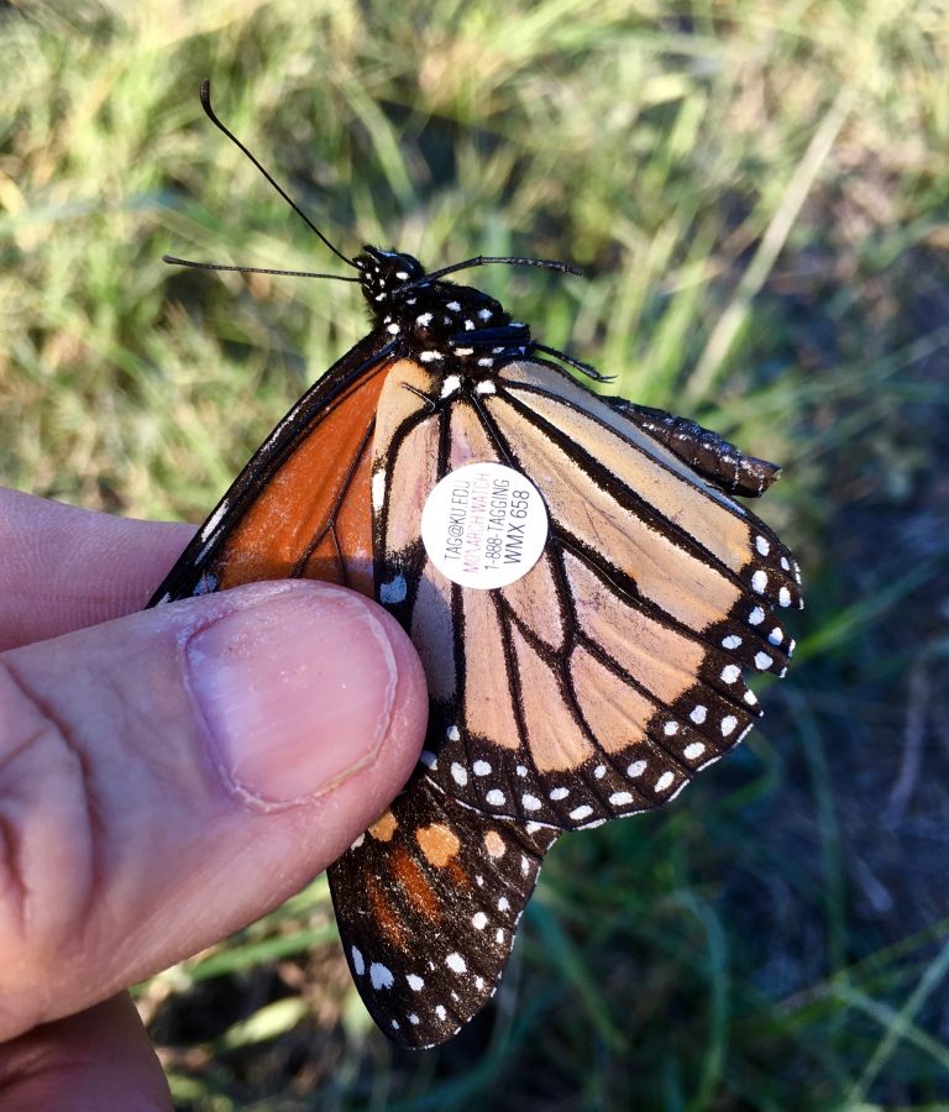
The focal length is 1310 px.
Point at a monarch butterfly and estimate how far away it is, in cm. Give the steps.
Location: (528, 645)
Edges: (476, 260), (491, 994)
Size in pixels = sqrt((491 - 476)**2 + (994 - 260)**2) = 734 px
Physical size ~ 5.3 cm
Distance = focal length * physical size / size in pixels = 1310 * 5.3 / 734 = 9.5 cm
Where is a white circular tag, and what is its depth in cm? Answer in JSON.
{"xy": [485, 525], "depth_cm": 9.4}
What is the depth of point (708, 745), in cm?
9.2
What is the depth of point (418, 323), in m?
0.093
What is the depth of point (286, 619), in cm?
9.0
